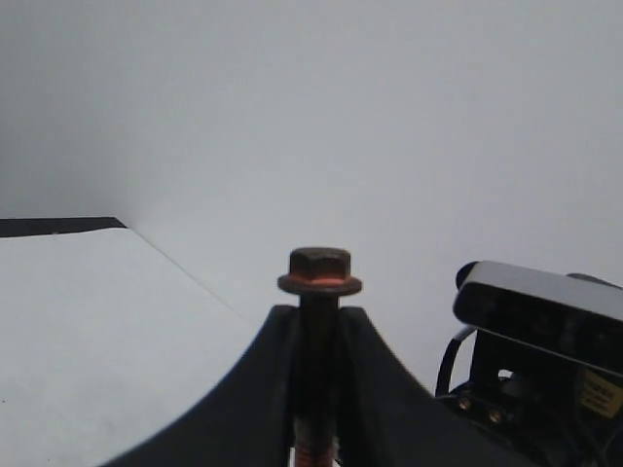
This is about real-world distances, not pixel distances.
measured distance the point at (290, 125) to the point at (597, 441): 50.3 cm
depth at the point at (290, 125): 63.9 cm
farther target (the point at (462, 17), the point at (597, 441)): The point at (462, 17)
